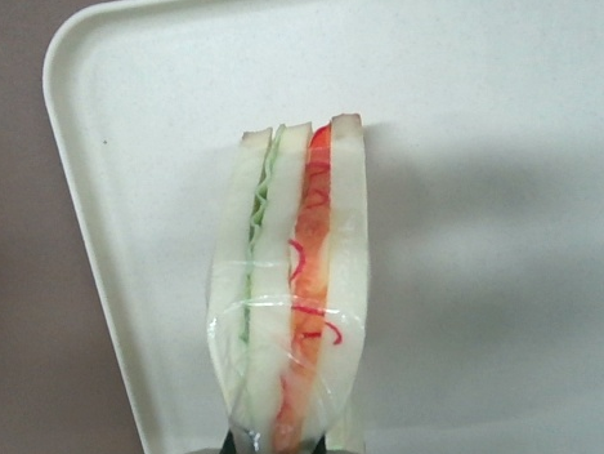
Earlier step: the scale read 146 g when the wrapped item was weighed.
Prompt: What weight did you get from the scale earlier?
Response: The scale read 146 g.

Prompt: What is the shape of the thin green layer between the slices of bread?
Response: Wavy, like a ruffle

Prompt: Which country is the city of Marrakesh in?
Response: Morocco

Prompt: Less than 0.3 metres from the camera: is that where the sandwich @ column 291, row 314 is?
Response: yes

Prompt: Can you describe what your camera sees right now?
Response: I see a sandwich in clear plastic wrap, held upright over a pale tray with rounded corners. It has white bread with a wavy green layer on one side and a red-orange filling on the other. Dark gripper tips show at the bottom edge, and a plain brownish surface is visible to the left.

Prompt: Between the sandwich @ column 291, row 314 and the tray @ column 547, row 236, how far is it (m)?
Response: 0.14

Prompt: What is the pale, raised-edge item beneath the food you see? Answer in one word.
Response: Tray

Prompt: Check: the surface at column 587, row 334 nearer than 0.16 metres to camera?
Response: no

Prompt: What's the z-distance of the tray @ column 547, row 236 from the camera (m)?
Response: 0.22

